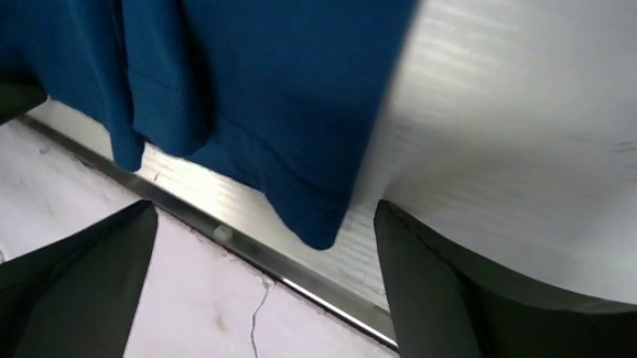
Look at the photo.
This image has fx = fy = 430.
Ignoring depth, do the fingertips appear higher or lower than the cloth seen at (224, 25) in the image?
lower
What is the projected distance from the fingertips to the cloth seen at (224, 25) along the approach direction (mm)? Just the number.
35
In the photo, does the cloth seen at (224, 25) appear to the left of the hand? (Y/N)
Y
